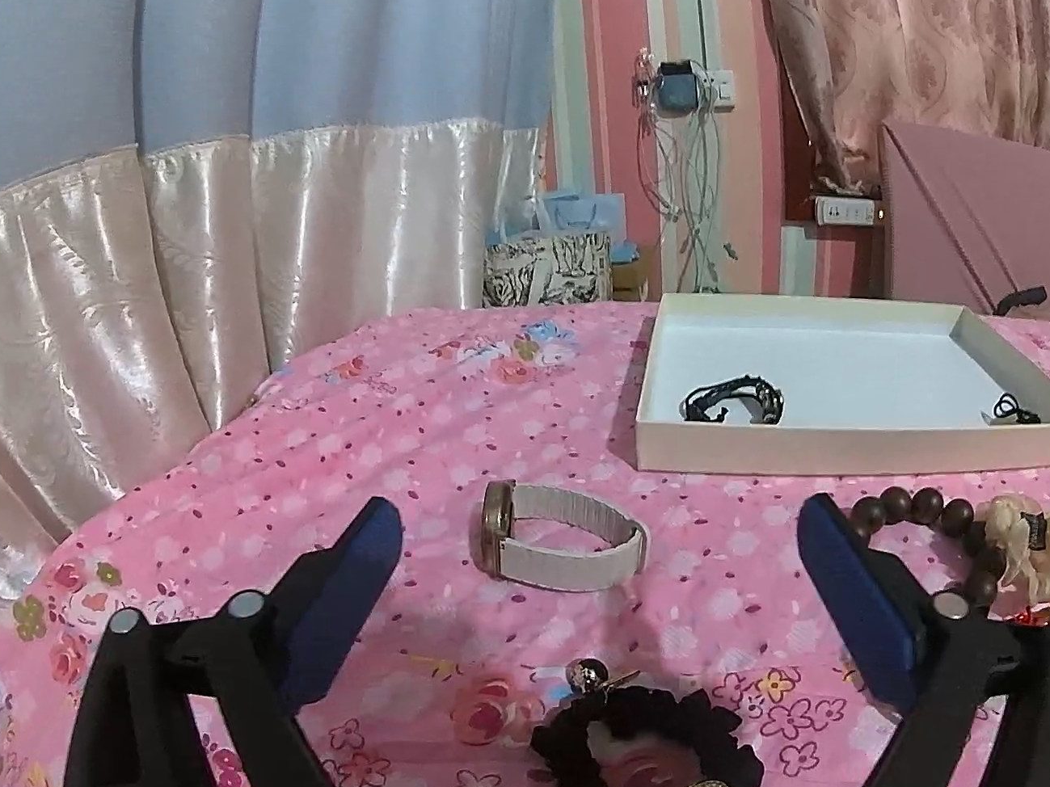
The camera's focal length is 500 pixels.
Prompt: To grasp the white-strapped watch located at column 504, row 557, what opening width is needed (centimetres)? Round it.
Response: The white-strapped watch located at column 504, row 557: about 7 centimetres.

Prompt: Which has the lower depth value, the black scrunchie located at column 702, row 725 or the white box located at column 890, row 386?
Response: It's the black scrunchie.

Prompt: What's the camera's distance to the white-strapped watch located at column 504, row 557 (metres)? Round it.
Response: Estimated at 0.20 metres.

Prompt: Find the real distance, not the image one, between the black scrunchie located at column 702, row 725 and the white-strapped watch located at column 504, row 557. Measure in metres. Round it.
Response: About 0.11 metres.

